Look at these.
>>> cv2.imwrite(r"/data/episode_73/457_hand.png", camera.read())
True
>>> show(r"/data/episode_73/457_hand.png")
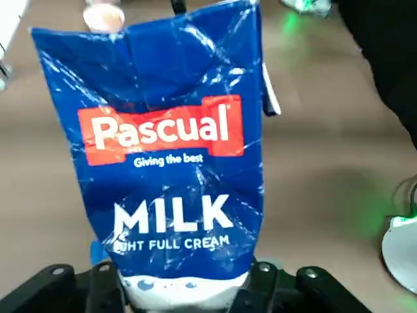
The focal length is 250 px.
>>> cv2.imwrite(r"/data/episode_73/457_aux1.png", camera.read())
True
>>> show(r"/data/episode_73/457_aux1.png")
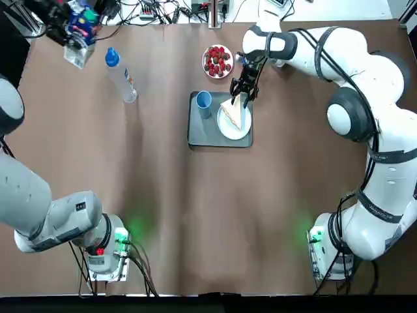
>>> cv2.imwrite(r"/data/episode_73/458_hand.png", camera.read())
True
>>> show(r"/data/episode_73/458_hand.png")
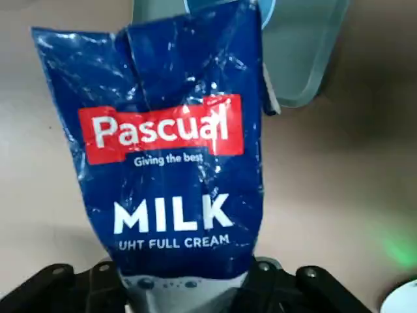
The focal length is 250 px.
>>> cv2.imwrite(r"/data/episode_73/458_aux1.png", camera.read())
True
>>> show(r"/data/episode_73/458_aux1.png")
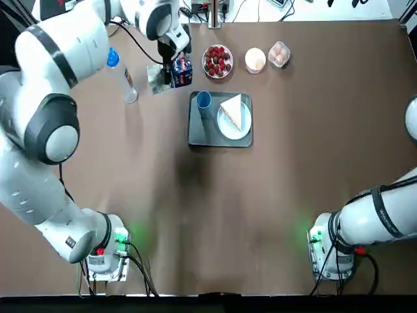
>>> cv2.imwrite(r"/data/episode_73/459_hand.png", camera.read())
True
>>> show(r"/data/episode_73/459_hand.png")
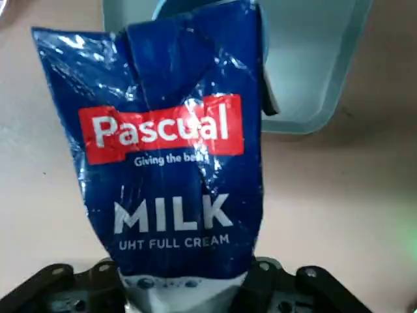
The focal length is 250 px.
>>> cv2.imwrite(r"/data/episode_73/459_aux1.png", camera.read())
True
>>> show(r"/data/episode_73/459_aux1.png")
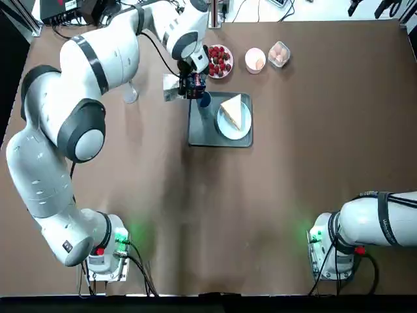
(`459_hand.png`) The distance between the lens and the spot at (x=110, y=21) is 9.8 in.
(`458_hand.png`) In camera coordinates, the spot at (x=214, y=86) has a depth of 2.8 in.
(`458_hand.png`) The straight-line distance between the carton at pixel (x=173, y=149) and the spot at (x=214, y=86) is 0.8 in.
